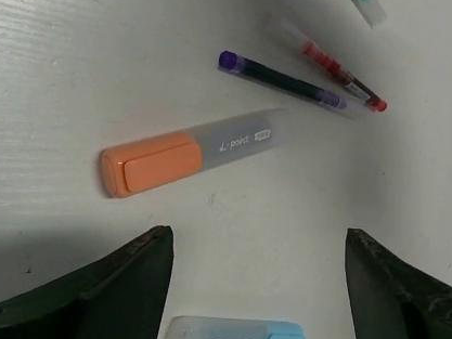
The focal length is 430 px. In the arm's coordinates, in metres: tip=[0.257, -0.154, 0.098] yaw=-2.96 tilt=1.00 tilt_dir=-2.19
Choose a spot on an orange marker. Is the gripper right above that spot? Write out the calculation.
Orange marker: at (134, 168)
Going straight down, the gripper lands at: (141, 197)
Offset right in the picture ≈ -0.003 m
Offset up in the picture ≈ 0.015 m
Picture right, in the arm's axes = (cos(yaw), sin(yaw)) = (cos(-2.96), sin(-2.96)) = (-0.984, -0.181)
Picture up, in the arm's axes = (-sin(yaw), cos(yaw)) = (0.181, -0.984)
Move = offset right × picture right + offset up × picture up = -0.003 × (-0.984, -0.181) + 0.015 × (0.181, -0.984) = (0.006, -0.014) m
Target = tip + move = (0.257, -0.154) + (0.006, -0.014) = (0.263, -0.168) m
Length of the move = √(0.006² + (-0.014)²) = 0.015 m
Lined up (within 0.02 m)? 0.015 < 0.02, so yes
